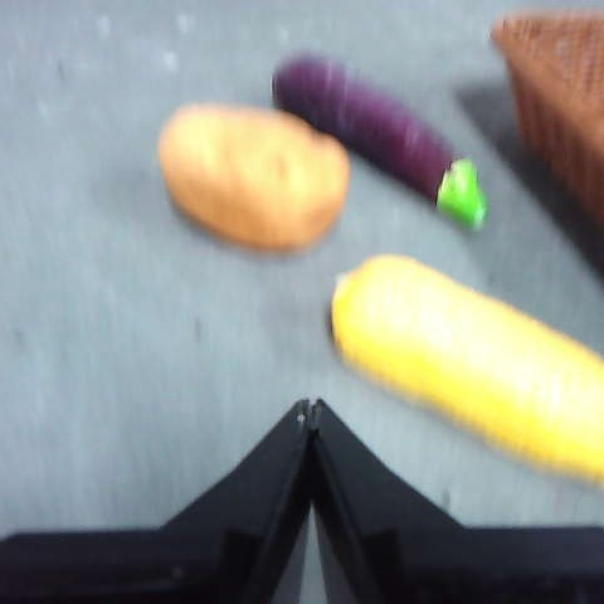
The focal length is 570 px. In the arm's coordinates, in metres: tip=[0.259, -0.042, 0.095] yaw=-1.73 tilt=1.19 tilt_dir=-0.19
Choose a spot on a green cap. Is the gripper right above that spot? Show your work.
Green cap: pixel (461, 198)
Where the gripper would land: (292, 568)
Offset right in the image ≈ 0.088 m
Offset up in the image ≈ 0.190 m
Image right, in the arm's axes = (cos(yaw), sin(yaw)) = (cos(-1.73), sin(-1.73)) = (-0.159, -0.987)
Image up, in the arm's axes = (-sin(yaw), cos(yaw)) = (0.987, -0.159)
Move = offset right × image right + offset up × image up = 0.088 × (-0.159, -0.987) + 0.190 × (0.987, -0.159) = (0.174, -0.117) m
Goal = tip + move = (0.259, -0.042) + (0.174, -0.117) = (0.433, -0.159) m
Distance to move = √(0.174² + (-0.117)²) = 0.210 m
Lined up (within 0.02 m)? 0.210 ≥ 0.02, so no
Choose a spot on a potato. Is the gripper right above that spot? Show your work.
Potato: pixel (254, 175)
Where the gripper would land: (292, 568)
Offset right in the image ≈ -0.023 m
Offset up in the image ≈ 0.147 m
Image right, in the arm's axes = (cos(yaw), sin(yaw)) = (cos(-1.73), sin(-1.73)) = (-0.159, -0.987)
Image up, in the arm's axes = (-sin(yaw), cos(yaw)) = (0.987, -0.159)
Move = offset right × image right + offset up × image up = -0.023 × (-0.159, -0.987) + 0.147 × (0.987, -0.159) = (0.149, -0.001) m
Goal = tip + move = (0.259, -0.042) + (0.149, -0.001) = (0.408, -0.043) m
Distance to move = √(0.149² + (-0.001)²) = 0.149 m
Lined up (within 0.02 m)? 0.149 ≥ 0.02, so no
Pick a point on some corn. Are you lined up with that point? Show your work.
Corn: pixel (515, 380)
Where the gripper would land: (292, 568)
Offset right in the image ≈ 0.077 m
Offset up in the image ≈ 0.054 m
Image right, in the arm's axes = (cos(yaw), sin(yaw)) = (cos(-1.73), sin(-1.73)) = (-0.159, -0.987)
Image up, in the arm's axes = (-sin(yaw), cos(yaw)) = (0.987, -0.159)
Move = offset right × image right + offset up × image up = 0.077 × (-0.159, -0.987) + 0.054 × (0.987, -0.159) = (0.041, -0.085) m
Goal = tip + move = (0.259, -0.042) + (0.041, -0.085) = (0.300, -0.127) m
Distance to move = √(0.041² + (-0.085)²) = 0.094 m
Lined up (within 0.02 m)? 0.094 ≥ 0.02, so no
